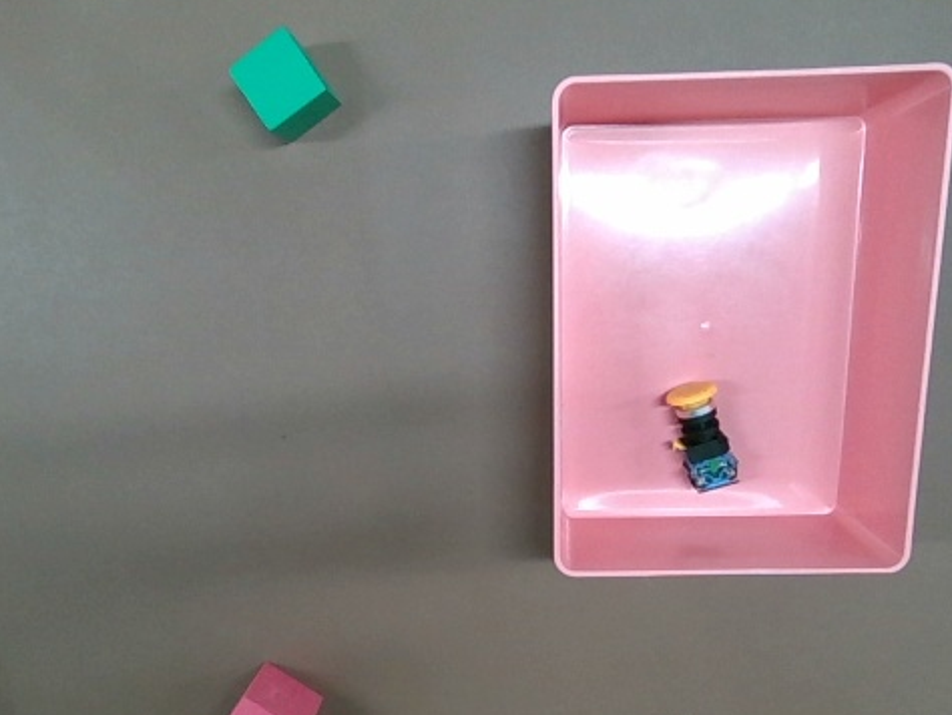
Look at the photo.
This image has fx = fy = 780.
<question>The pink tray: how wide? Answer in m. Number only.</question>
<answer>0.256</answer>
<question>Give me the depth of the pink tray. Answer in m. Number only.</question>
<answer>0.569</answer>
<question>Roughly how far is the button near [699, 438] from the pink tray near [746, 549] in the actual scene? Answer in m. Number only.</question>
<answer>0.088</answer>
